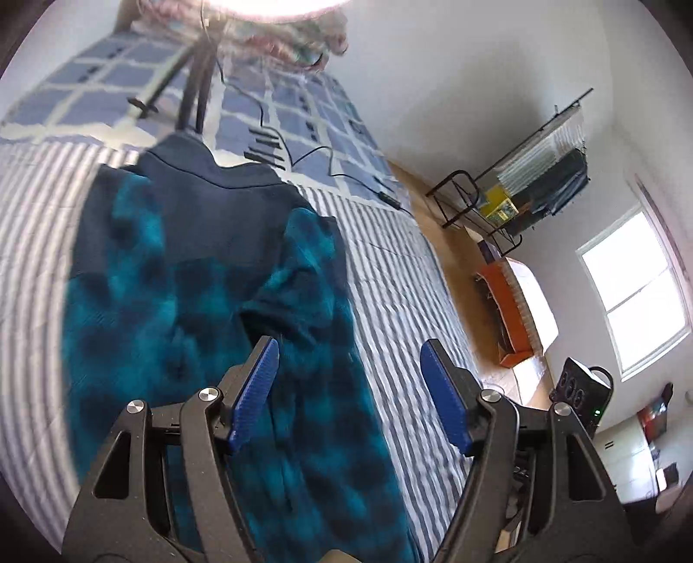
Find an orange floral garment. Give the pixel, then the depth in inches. not in frame
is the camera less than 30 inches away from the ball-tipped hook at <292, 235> ball-tipped hook not visible
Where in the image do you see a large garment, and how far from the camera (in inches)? <195, 282>, 8 inches
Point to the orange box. <507, 312>
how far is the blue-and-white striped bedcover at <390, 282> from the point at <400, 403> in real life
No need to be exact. 8 inches
